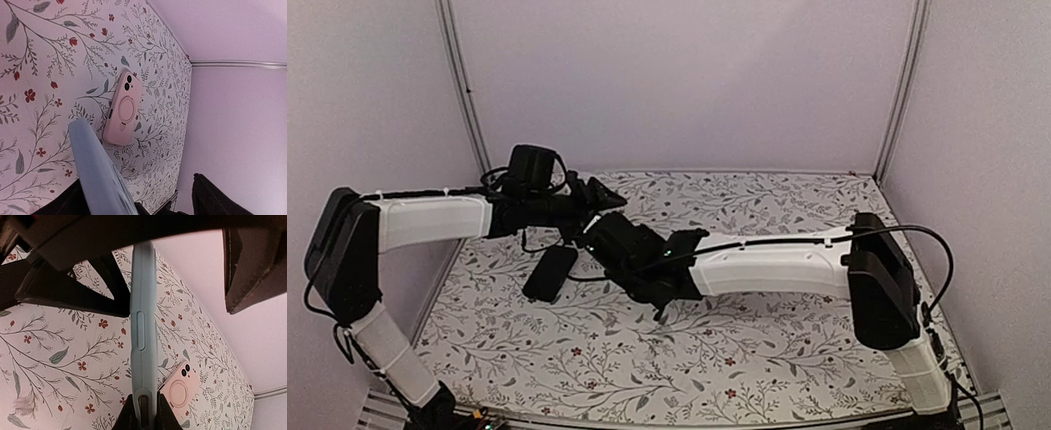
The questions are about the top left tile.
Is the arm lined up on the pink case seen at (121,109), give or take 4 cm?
no
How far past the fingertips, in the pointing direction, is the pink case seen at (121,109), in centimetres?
Approximately 20.7 cm.
